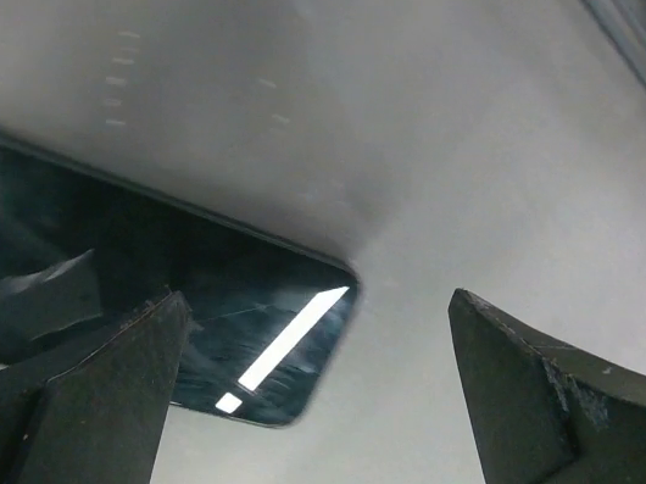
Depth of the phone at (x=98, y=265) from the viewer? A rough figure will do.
It's roughly 152 millimetres from the lens.
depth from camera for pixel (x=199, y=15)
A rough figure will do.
Roughly 141 millimetres from the viewpoint.
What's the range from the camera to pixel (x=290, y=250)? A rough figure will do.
Pixel (x=290, y=250) sits about 170 millimetres away.
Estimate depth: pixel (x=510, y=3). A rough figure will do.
Approximately 165 millimetres.
